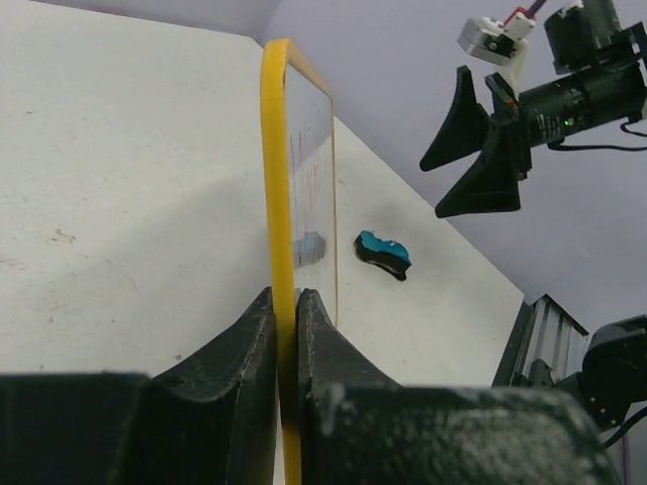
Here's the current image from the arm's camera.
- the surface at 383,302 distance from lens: 496 millimeters.
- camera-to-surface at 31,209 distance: 320 millimeters.
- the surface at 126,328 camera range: 299 millimeters.
